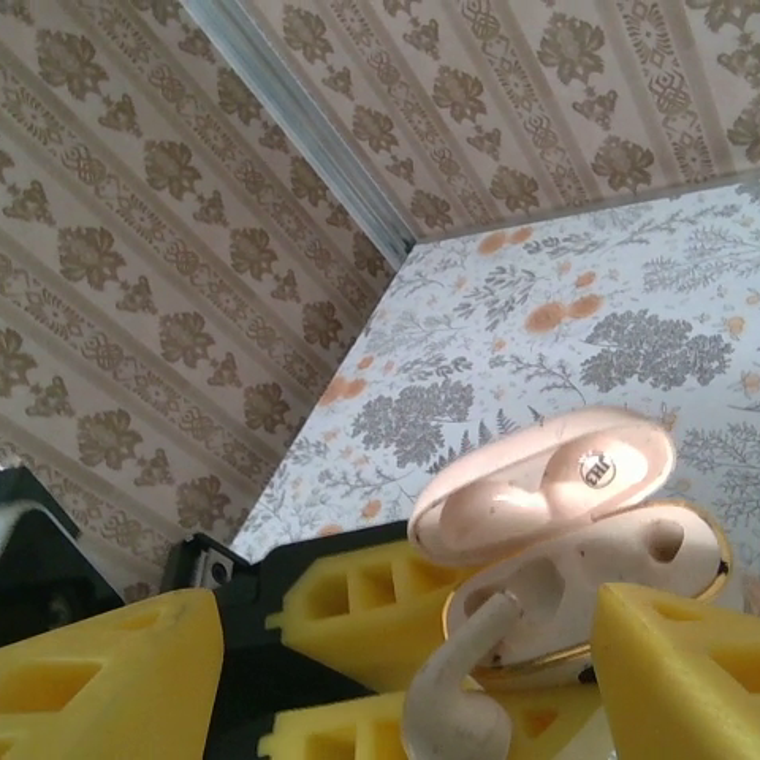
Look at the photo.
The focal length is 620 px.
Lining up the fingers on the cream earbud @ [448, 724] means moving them 0.7 centimeters right and 2.0 centimeters down.
